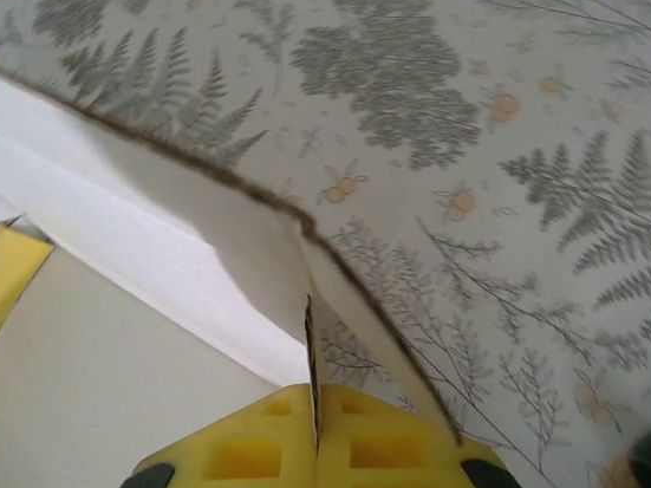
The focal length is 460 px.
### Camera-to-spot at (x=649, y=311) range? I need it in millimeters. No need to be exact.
217 millimeters

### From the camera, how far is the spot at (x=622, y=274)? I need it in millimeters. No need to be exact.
222 millimeters

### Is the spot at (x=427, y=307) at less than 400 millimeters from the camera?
yes

